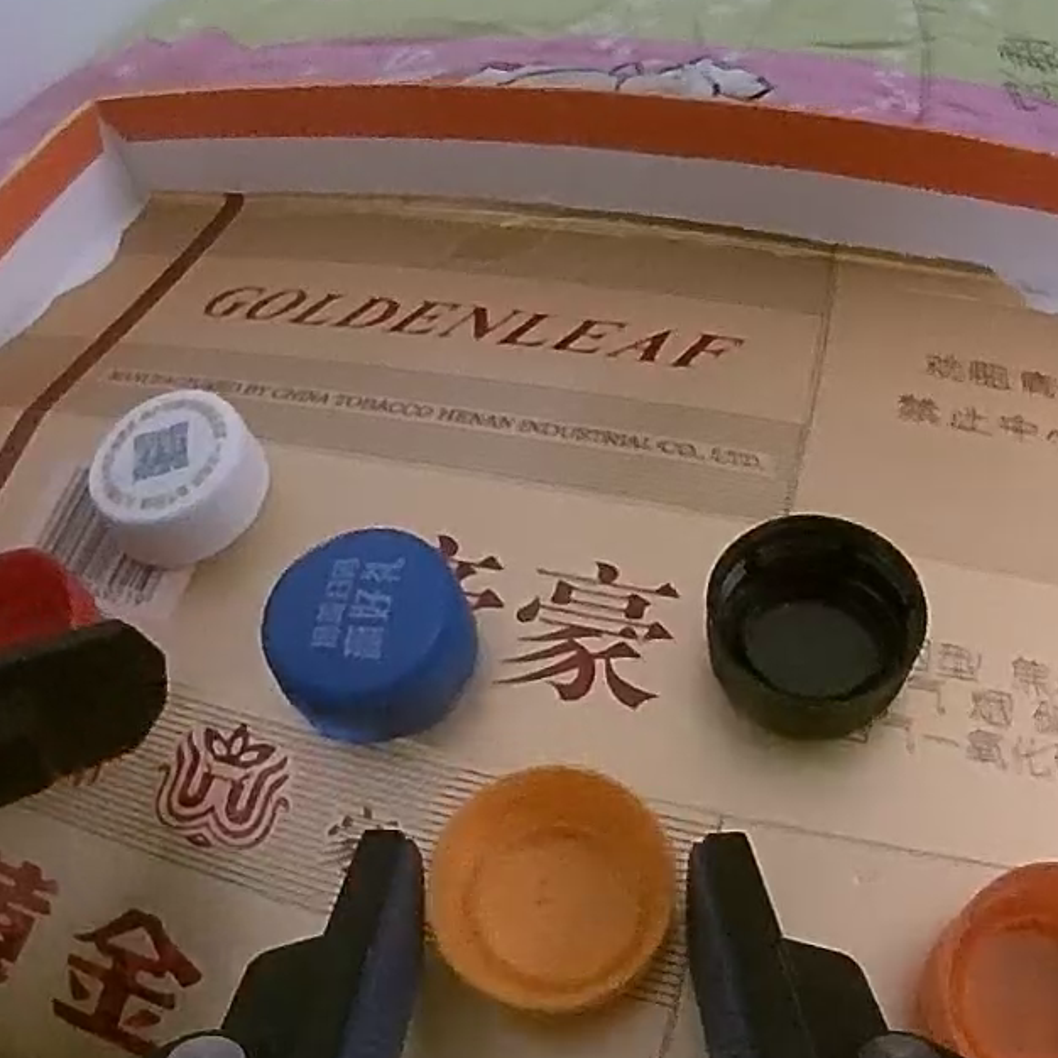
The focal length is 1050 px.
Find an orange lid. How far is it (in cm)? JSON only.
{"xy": [558, 871], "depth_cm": 12.8}
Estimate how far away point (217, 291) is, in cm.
21.8
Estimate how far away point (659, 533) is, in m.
0.162
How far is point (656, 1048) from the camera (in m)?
0.120
